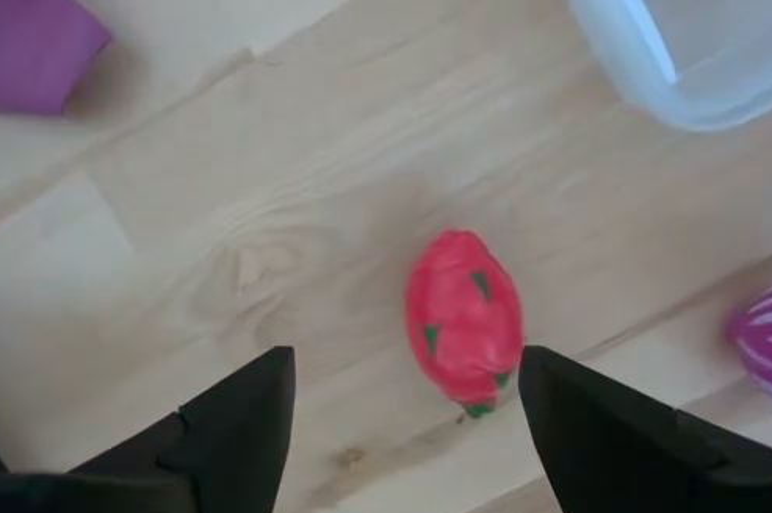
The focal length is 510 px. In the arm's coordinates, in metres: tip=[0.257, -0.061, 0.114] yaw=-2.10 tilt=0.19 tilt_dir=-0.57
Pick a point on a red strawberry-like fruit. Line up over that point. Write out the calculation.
Red strawberry-like fruit: at (464, 305)
Going straight down, the gripper lands at: (387, 282)
Offset right in the image ≈ 0.027 m
Offset up in the image ≈ 0.000 m
Image right, in the arm's axes = (cos(yaw), sin(yaw)) = (cos(-2.10), sin(-2.10)) = (-0.505, -0.863)
Image up, in the arm's axes = (-sin(yaw), cos(yaw)) = (0.863, -0.505)
Move = offset right × image right + offset up × image up = 0.027 × (-0.505, -0.863) + 0.000 × (0.863, -0.505) = (-0.014, -0.023) m
Goal = tip + move = (0.257, -0.061) + (-0.014, -0.023) = (0.243, -0.084) m
Length of the move = √((-0.014)² + (-0.023)²) = 0.027 m
Lined up before the move (within 0.02 m)? 0.027 ≥ 0.02, so no
